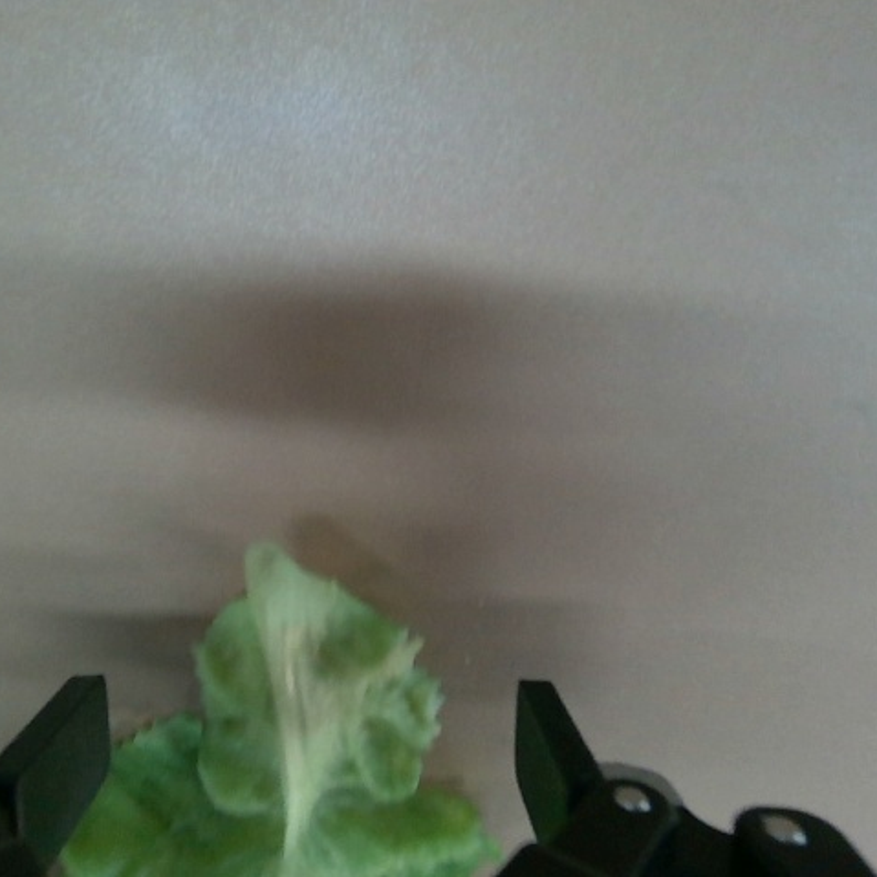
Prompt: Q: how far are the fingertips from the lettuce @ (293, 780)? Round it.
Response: Something like 0.02 meters.

